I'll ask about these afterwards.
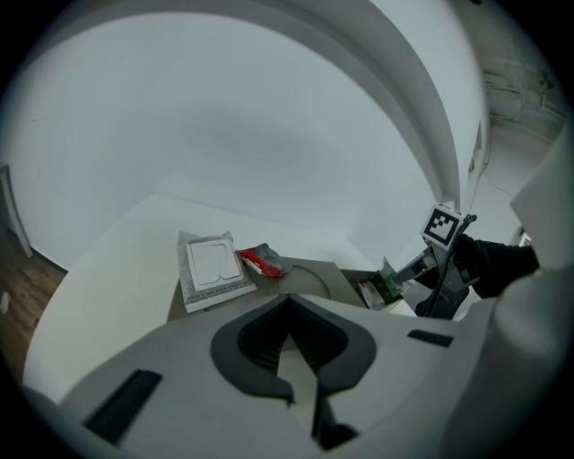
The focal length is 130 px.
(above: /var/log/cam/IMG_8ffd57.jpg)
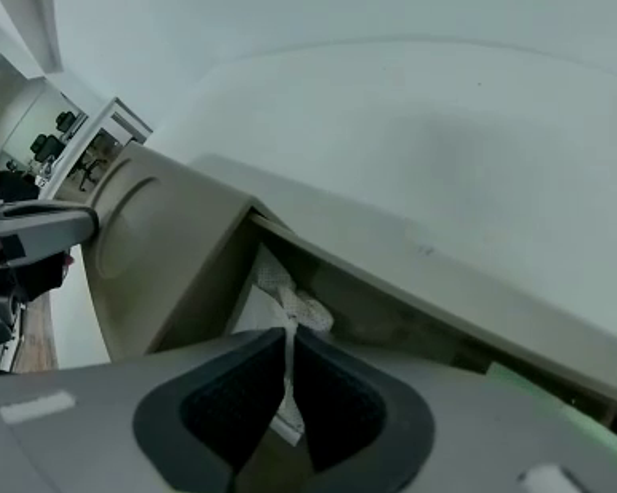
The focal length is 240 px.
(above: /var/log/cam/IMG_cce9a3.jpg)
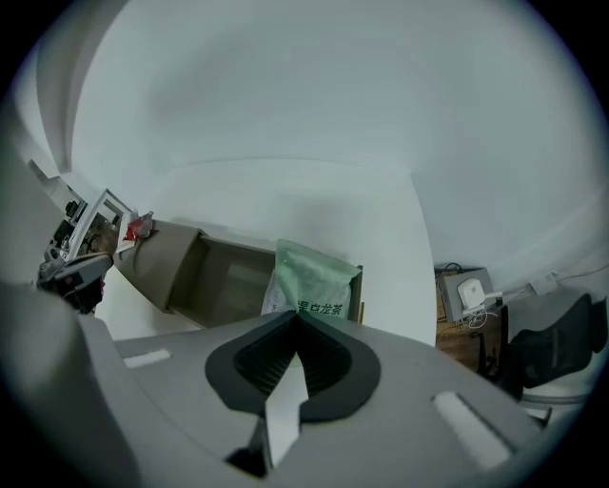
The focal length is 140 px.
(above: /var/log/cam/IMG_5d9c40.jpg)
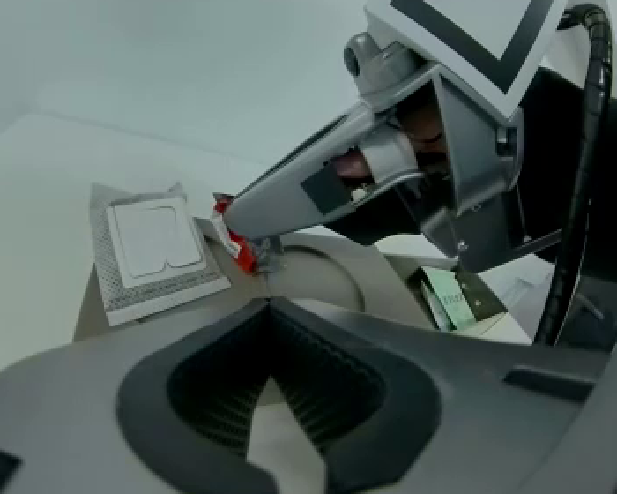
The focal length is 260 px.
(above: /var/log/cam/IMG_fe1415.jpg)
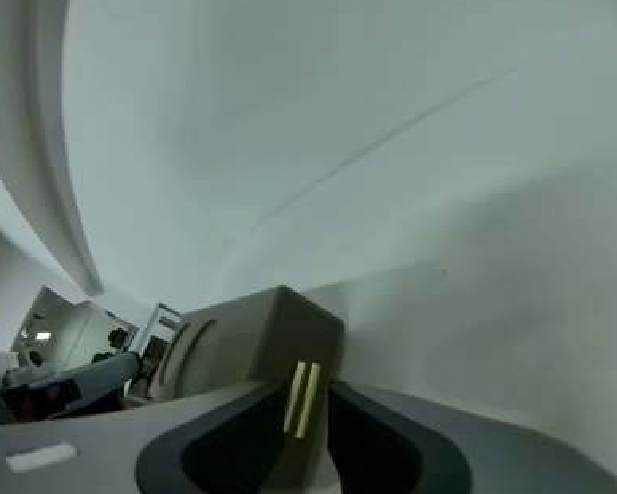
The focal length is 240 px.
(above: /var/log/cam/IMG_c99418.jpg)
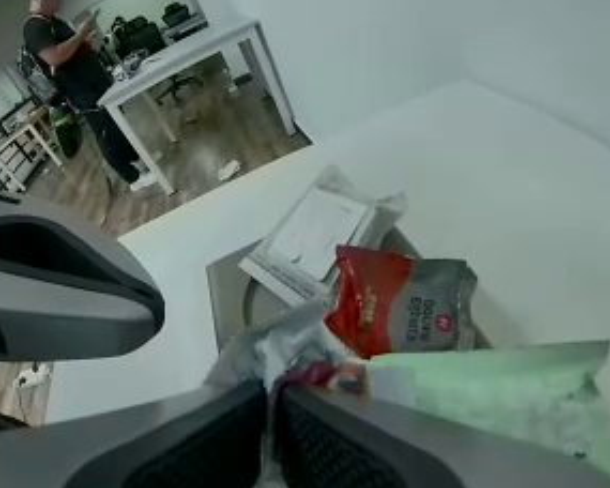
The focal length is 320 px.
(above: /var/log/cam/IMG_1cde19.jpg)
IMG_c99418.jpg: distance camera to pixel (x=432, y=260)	15.5 cm
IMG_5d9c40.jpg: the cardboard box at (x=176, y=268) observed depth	14.7 cm
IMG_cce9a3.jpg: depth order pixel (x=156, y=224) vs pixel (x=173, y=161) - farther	pixel (x=173, y=161)
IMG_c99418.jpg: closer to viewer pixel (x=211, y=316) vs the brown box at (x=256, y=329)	the brown box at (x=256, y=329)
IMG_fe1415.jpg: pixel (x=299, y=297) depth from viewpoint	18.6 cm
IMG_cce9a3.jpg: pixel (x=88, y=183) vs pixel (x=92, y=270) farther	pixel (x=88, y=183)
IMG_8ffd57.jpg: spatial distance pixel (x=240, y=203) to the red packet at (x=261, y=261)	30.9 cm
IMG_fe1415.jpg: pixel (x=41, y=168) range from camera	20.0 cm
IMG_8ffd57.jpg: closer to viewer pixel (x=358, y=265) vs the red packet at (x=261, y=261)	the red packet at (x=261, y=261)
